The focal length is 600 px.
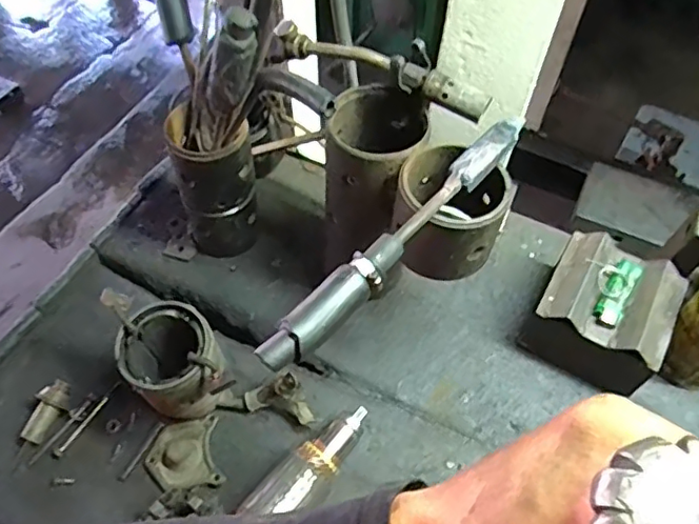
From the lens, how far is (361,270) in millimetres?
417

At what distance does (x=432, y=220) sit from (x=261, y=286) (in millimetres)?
311

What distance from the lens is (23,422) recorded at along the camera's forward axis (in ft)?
1.98

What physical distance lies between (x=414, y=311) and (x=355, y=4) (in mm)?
1625

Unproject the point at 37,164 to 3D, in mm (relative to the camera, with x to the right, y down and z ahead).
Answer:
(-1226, -383, 2358)

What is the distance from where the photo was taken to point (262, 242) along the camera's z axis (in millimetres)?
718

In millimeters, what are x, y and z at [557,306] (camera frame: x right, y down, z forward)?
(203, 44, 592)

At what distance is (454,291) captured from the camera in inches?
27.07

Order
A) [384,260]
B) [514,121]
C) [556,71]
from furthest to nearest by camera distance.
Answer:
[556,71]
[514,121]
[384,260]

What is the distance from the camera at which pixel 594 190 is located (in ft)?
3.23

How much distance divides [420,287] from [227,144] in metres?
0.27

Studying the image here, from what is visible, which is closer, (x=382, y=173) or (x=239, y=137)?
(x=382, y=173)

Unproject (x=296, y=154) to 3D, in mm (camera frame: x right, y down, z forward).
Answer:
(-68, -139, 776)

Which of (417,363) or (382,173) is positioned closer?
(382,173)

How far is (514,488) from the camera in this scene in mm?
188

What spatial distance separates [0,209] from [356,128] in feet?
6.86

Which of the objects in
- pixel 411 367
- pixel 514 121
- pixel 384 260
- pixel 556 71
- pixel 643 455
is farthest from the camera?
pixel 556 71

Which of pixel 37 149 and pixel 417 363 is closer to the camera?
pixel 417 363

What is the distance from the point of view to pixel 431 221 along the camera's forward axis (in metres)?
0.45

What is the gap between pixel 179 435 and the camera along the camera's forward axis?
60.4cm

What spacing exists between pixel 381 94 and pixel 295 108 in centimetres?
20.6

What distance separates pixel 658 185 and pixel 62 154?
219.0 centimetres

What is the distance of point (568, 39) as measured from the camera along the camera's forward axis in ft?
3.30
